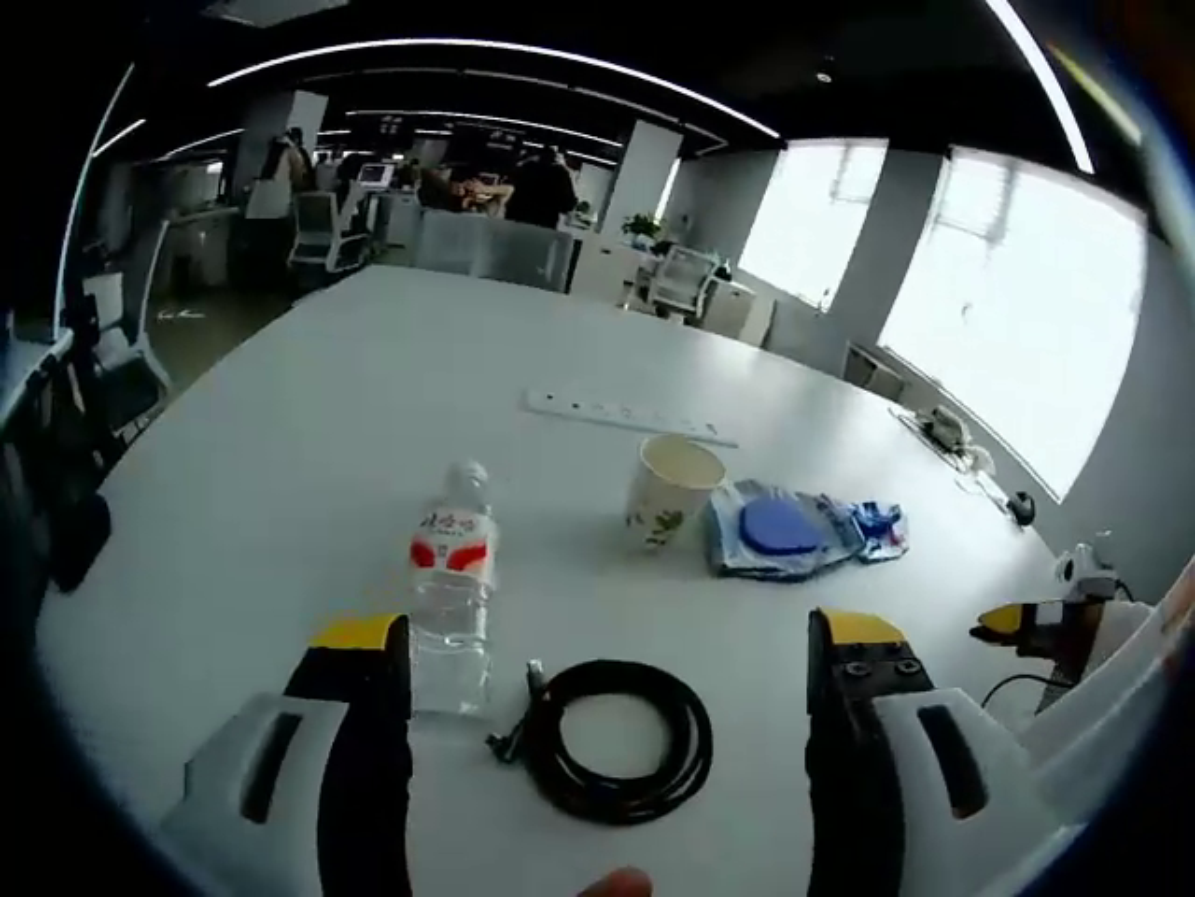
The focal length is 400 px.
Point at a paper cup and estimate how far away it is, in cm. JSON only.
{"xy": [669, 490], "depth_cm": 27.2}
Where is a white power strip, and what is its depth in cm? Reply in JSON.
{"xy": [626, 419], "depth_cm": 49.2}
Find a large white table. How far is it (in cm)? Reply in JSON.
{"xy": [281, 449], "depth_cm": 26.8}
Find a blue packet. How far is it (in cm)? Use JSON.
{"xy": [794, 531], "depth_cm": 37.7}
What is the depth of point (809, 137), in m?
2.85
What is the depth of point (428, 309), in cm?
63.0
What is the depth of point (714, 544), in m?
0.33
